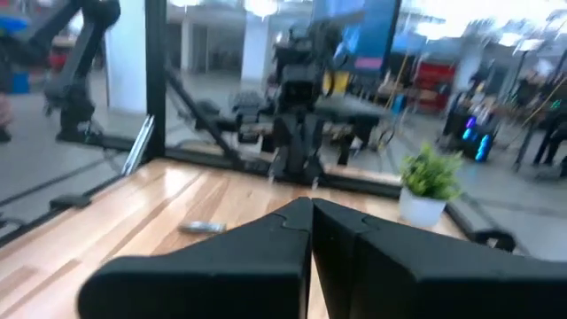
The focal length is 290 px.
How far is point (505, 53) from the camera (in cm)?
426.6
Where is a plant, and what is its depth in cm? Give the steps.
Pixel: (430, 168)
Edges: (427, 197), (435, 153)
Size in pixels = sqrt((435 - 427)^2 + (197 - 153)^2) = 45 px
Real size ≈ 8.4 cm
Depth = focal length * real size / size in pixels = 290 * 8.4 / 45 = 54.1 cm
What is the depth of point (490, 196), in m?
2.94
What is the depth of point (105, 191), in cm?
55.4
